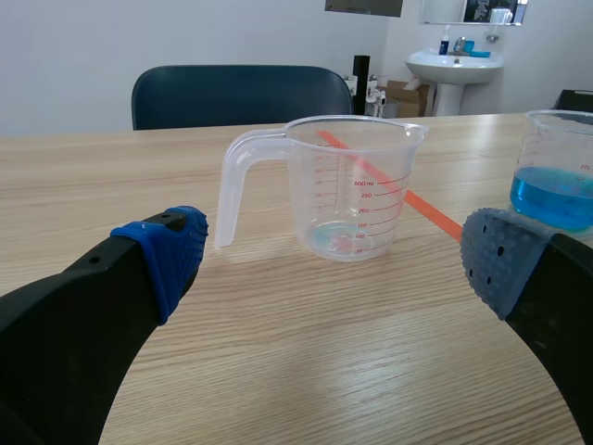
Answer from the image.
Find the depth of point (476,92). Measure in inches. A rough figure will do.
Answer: The camera is 94in from point (476,92).
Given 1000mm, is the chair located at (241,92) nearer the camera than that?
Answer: yes
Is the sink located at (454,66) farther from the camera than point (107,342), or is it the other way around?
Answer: The sink located at (454,66) is more distant.
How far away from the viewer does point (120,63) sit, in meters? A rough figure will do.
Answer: Maybe 1.78m.
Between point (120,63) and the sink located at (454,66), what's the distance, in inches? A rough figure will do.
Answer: It's about 72in.
